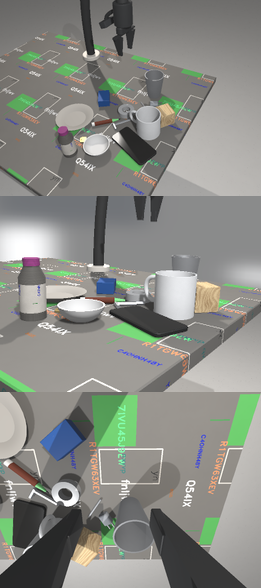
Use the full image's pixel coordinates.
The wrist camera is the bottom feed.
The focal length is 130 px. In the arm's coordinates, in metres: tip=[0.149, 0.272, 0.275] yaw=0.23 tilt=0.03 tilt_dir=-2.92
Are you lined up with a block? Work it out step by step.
Block: at (63, 440)
Where the gripper would land: (118, 462)
Gap right in the image ≈ -0.102 m
Gap up in the image ≈ 0.051 m
Image right, in the arm's axes = (cos(yaw), sin(yaw)) = (cos(0.23), sin(0.23)) = (0.974, 0.228)
Image up, in the arm's axes = (-sin(yaw), cos(yaw)) = (-0.228, 0.974)
Move = gap right × image right + gap up × image up = -0.102 × (0.974, 0.228) + 0.051 × (-0.228, 0.974) = (-0.111, 0.026) m
Goal = tip + move = (0.149, 0.272) + (-0.111, 0.026) = (0.038, 0.298) m
Distance to move = √((-0.111)² + 0.026²) = 0.114 m
Lined up (within 0.02 m)? 0.114 ≥ 0.02, so no
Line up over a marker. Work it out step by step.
Marker: at (24, 474)
Where the gripper would land: (118, 462)
Gap right in the image ≈ -0.206 m
Gap up in the image ≈ -0.024 m
Image right, in the arm's axes = (cos(yaw), sin(yaw)) = (cos(0.23), sin(0.23)) = (0.974, 0.228)
Image up, in the arm's axes = (-sin(yaw), cos(yaw)) = (-0.228, 0.974)
Move = gap right × image right + gap up × image up = -0.206 × (0.974, 0.228) + (-0.024) × (-0.228, 0.974) = (-0.195, -0.070) m
Goal = tip + move = (0.149, 0.272) + (-0.195, -0.070) = (-0.046, 0.202) m
Distance to move = √((-0.195)² + (-0.070)²) = 0.207 m
Lined up before moving (within 0.02 m)? 0.207 ≥ 0.02, so no
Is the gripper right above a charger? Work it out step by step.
Charger: at (106, 519)
Where the gripper would land: (118, 462)
Gap right in the image ≈ -0.030 m
Gap up in the image ≈ -0.137 m
Image right, in the arm's axes = (cos(yaw), sin(yaw)) = (cos(0.23), sin(0.23)) = (0.974, 0.228)
Image up, in the arm's axes = (-sin(yaw), cos(yaw)) = (-0.228, 0.974)
Move = gap right × image right + gap up × image up = -0.030 × (0.974, 0.228) + (-0.137) × (-0.228, 0.974) = (0.002, -0.140) m
Goal = tip + move = (0.149, 0.272) + (0.002, -0.140) = (0.151, 0.132) m
Distance to move = √(0.002² + (-0.140)²) = 0.140 m
Lined up (within 0.02 m)? 0.140 ≥ 0.02, so no
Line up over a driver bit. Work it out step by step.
Driver bit: at (94, 507)
Where the gripper would land: (118, 462)
Gap right in the image ≈ -0.058 m
Gap up in the image ≈ -0.112 m
Image right, in the arm's axes = (cos(yaw), sin(yaw)) = (cos(0.23), sin(0.23)) = (0.974, 0.228)
Image up, in the arm's axes = (-sin(yaw), cos(yaw)) = (-0.228, 0.974)
Move = gap right × image right + gap up × image up = -0.058 × (0.974, 0.228) + (-0.112) × (-0.228, 0.974) = (-0.031, -0.122) m
Goal = tip + move = (0.149, 0.272) + (-0.031, -0.122) = (0.118, 0.150) m
Distance to move = √((-0.031)² + (-0.122)²) = 0.126 m
Lined up before moving (within 0.02 m)? 0.126 ≥ 0.02, so no
